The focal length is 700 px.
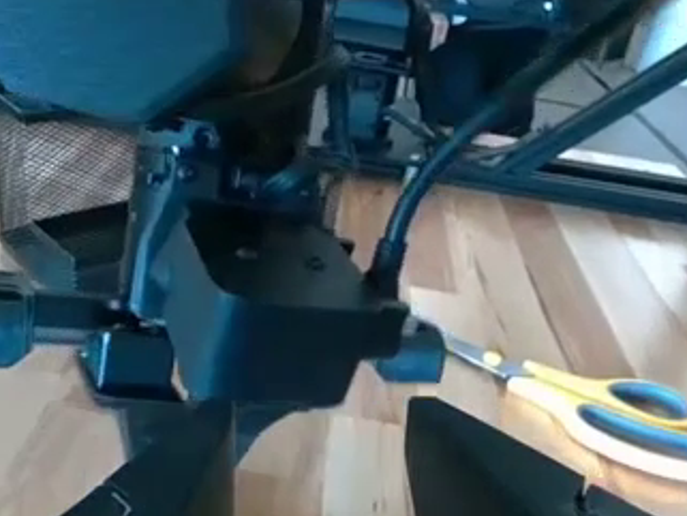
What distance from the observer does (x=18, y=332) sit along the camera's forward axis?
0.605ft

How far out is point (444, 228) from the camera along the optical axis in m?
0.564

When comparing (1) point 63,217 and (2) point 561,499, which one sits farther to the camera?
(1) point 63,217

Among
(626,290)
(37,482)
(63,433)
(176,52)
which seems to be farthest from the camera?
(626,290)

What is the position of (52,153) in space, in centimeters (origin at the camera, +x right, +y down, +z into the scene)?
(-16.7, -6.0, 38.8)

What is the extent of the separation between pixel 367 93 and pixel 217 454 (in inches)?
22.46

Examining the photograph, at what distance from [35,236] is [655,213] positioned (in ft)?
1.750

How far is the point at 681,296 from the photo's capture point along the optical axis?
52.8 centimetres

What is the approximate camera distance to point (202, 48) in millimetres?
141

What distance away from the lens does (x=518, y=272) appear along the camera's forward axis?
1.692 ft

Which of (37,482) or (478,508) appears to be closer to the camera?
(478,508)

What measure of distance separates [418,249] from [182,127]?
37.5 centimetres

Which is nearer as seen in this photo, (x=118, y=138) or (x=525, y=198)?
(x=118, y=138)

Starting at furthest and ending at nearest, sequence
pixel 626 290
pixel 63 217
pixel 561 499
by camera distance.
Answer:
pixel 626 290 > pixel 63 217 > pixel 561 499

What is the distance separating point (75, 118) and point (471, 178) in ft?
1.236

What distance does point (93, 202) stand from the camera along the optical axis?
42.5 centimetres

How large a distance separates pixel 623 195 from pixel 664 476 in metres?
0.363

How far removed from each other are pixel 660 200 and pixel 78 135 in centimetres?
50.9

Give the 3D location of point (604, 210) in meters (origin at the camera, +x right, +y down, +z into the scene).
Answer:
(0.234, -0.041, 0.659)

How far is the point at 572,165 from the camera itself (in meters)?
0.691

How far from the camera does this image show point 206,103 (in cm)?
15.4

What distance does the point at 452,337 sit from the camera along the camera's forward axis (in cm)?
42.3

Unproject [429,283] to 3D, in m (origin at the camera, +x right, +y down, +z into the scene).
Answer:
(0.056, 0.018, 0.478)
